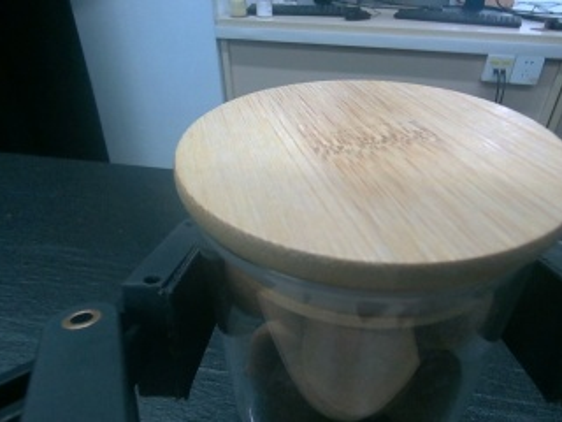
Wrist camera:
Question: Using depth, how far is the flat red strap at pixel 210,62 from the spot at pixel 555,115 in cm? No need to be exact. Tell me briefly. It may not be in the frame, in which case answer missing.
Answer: missing

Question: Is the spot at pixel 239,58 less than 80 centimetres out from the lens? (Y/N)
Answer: N

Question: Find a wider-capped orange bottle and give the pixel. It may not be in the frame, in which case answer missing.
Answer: missing

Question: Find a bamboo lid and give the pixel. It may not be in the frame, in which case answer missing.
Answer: 378,166

